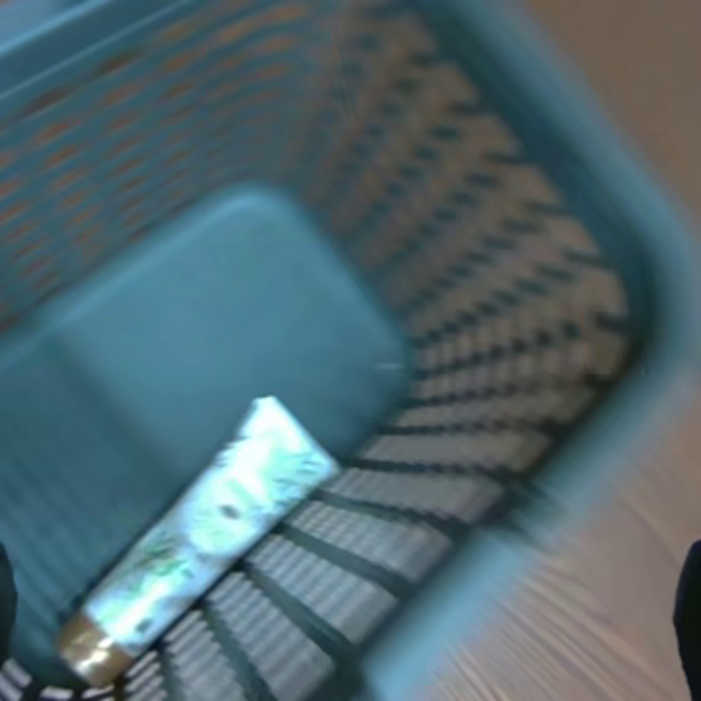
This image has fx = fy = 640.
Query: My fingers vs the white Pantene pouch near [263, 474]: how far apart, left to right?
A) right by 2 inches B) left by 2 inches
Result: B)
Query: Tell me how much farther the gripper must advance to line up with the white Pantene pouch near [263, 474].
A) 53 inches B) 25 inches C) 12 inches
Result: C)
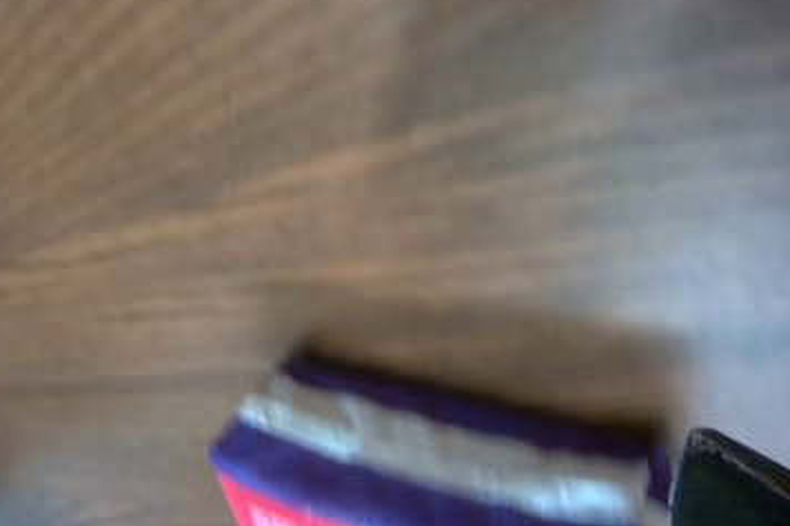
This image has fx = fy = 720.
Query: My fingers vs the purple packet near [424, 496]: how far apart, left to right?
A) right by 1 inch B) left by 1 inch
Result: A)
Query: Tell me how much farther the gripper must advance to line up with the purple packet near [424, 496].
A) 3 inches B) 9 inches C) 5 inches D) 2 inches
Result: A)
